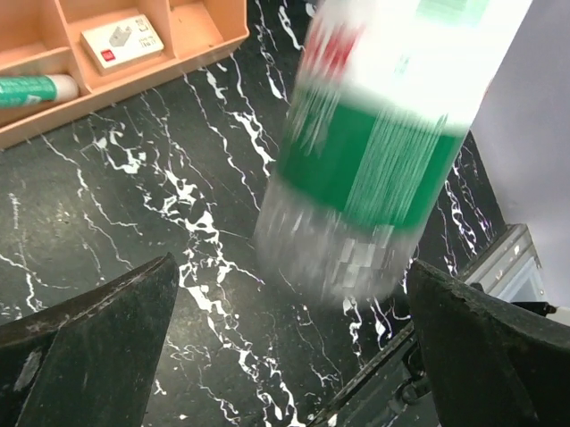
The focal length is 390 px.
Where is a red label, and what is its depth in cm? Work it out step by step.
Pixel: (326, 53)
Endpoints: (320, 70), (338, 24)
Size in the image = √((338 − 320)² + (70 − 24)²) = 49 px
Actual size ≈ 1.4 cm
Distance from the camera = focal length × actual size / size in the image = 390 × 1.4 / 49 = 11.1 cm
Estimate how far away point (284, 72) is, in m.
0.444
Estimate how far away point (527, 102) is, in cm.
60.0
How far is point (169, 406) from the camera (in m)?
0.334
